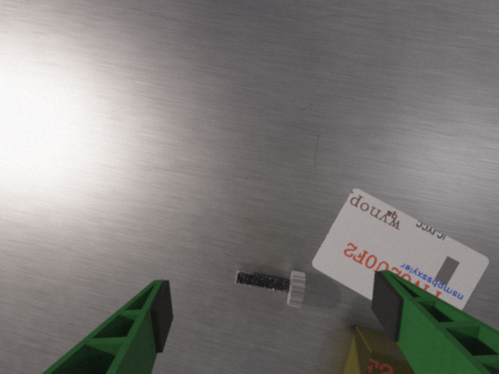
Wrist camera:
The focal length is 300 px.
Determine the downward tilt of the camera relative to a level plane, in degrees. 85 deg.
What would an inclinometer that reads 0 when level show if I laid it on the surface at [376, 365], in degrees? 0 deg.
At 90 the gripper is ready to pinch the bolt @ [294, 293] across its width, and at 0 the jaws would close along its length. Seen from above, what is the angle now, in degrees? 12 deg.
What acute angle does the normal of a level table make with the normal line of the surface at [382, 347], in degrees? 90 deg.
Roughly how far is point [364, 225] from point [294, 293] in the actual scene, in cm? 5.8 centimeters.
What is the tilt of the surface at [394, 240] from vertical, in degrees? 90 deg.
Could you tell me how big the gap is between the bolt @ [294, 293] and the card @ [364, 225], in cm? 0.8 centimeters.
